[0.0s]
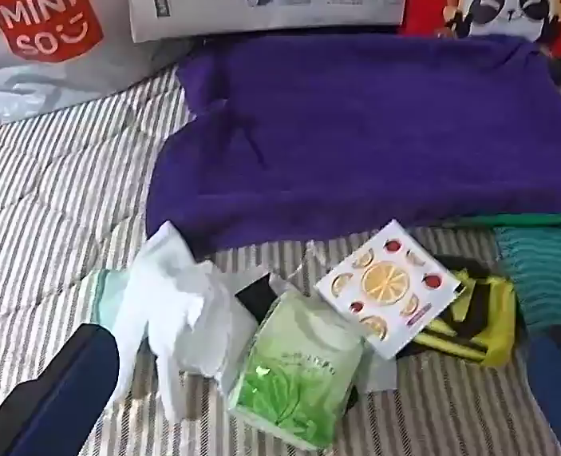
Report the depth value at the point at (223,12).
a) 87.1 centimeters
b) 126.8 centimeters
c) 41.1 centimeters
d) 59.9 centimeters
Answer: c
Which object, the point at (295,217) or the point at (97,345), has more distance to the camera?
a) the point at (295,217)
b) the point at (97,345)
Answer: a
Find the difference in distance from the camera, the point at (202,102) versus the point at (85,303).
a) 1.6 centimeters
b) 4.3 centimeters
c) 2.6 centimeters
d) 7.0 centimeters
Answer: d
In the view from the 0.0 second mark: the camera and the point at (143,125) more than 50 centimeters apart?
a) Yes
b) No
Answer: b
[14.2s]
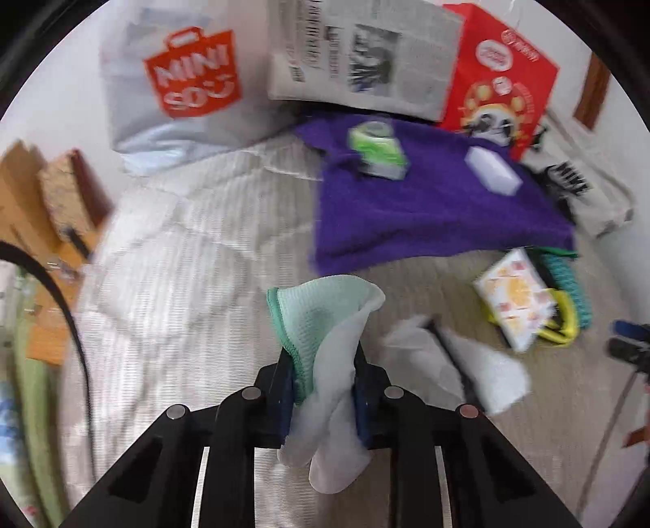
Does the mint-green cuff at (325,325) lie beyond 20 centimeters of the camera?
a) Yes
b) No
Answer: b
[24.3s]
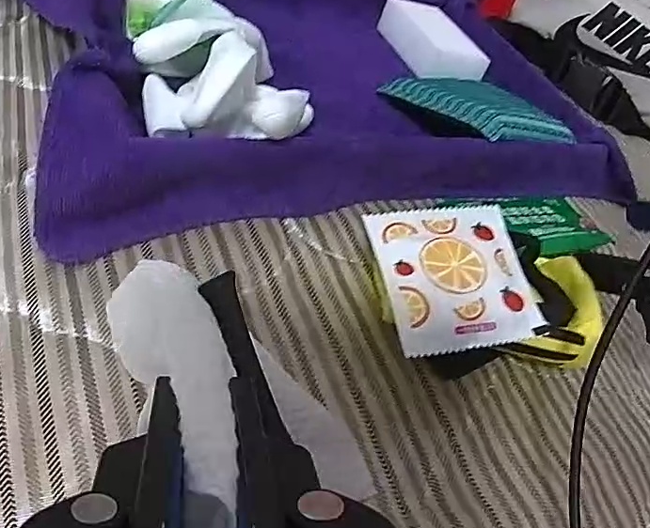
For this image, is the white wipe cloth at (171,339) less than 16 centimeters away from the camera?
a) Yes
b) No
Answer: a
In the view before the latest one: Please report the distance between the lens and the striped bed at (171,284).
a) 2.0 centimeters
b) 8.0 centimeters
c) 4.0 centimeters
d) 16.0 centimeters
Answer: d
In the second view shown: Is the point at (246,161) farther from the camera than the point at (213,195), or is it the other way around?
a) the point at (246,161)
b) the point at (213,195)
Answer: a
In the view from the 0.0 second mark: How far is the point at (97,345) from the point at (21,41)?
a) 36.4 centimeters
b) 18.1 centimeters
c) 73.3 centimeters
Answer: a
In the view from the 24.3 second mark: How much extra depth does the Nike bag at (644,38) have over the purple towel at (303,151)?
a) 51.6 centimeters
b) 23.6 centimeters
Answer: b
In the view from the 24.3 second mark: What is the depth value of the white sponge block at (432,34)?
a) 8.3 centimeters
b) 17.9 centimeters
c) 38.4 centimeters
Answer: c
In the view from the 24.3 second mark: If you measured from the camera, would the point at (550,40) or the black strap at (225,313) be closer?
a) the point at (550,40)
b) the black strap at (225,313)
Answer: b
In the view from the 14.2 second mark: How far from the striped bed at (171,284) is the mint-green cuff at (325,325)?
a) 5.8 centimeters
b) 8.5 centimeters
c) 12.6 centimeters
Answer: c
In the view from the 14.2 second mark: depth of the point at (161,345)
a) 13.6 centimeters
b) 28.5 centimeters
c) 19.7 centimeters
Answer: a
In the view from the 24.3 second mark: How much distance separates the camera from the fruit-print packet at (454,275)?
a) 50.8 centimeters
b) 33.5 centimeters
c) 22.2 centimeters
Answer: c
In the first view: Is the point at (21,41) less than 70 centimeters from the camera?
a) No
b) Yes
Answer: b
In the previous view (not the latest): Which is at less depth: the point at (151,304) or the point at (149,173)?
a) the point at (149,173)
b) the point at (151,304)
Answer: b
